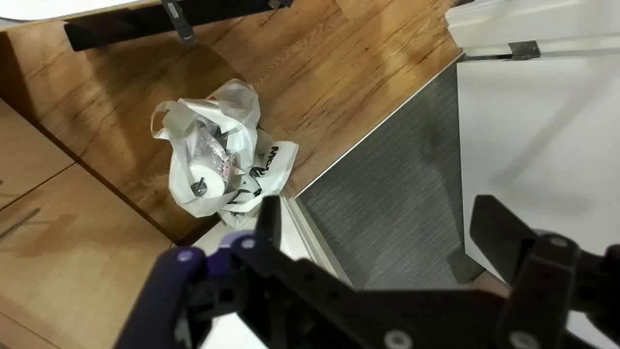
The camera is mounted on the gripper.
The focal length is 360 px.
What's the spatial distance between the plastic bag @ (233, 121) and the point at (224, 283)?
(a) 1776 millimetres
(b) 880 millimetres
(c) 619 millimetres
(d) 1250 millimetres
b
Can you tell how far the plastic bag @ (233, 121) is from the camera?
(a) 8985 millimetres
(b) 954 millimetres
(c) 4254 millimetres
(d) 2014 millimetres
b
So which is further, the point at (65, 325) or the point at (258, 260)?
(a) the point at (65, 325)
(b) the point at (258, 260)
a
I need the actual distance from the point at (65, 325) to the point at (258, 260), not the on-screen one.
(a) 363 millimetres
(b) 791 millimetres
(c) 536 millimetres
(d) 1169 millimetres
b
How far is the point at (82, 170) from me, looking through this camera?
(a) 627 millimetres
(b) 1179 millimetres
b
